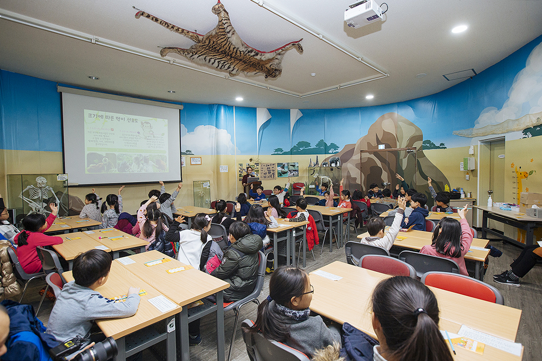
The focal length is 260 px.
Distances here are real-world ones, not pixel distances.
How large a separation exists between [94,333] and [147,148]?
6.27 m

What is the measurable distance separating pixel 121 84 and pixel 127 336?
6.16 metres

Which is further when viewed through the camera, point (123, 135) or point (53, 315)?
point (123, 135)

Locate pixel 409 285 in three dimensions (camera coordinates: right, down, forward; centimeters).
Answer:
(56, 42, 103)

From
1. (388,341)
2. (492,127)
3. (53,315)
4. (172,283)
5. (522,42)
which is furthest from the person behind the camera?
(492,127)

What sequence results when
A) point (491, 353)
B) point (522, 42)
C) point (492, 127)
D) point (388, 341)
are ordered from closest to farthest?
point (388, 341) < point (491, 353) < point (522, 42) < point (492, 127)

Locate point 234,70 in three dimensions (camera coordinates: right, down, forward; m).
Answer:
(-0.78, -2.32, 5.42)

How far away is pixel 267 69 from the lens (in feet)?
17.7

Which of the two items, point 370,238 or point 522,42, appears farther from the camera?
point 522,42

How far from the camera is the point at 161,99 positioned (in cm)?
768

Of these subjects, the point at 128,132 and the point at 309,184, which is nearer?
the point at 128,132

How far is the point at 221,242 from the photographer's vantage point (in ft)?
12.9

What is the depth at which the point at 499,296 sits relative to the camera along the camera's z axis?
5.58 feet

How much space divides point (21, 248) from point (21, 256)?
10cm

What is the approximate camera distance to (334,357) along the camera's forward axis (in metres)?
1.15

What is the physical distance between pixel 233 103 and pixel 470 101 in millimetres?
6626

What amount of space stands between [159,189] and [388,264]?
6.95 meters

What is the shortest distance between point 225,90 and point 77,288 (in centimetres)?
614

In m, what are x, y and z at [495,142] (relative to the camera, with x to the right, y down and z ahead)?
(5.35, -0.91, 6.09)

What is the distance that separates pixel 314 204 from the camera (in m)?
7.85

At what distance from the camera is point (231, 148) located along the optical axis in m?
8.84

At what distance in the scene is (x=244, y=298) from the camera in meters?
2.47

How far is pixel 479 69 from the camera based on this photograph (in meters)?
5.88
